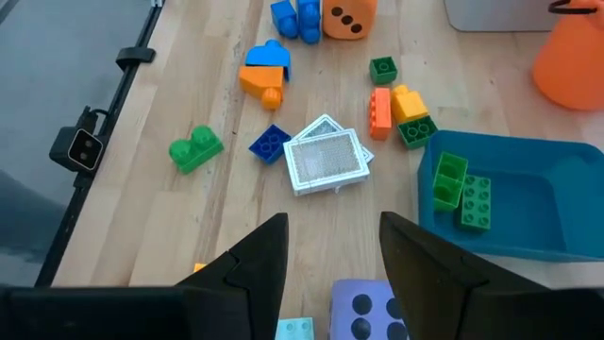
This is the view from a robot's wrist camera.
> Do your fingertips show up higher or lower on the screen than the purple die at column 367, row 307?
higher
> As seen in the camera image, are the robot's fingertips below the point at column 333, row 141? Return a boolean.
true
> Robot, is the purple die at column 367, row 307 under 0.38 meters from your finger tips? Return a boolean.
true
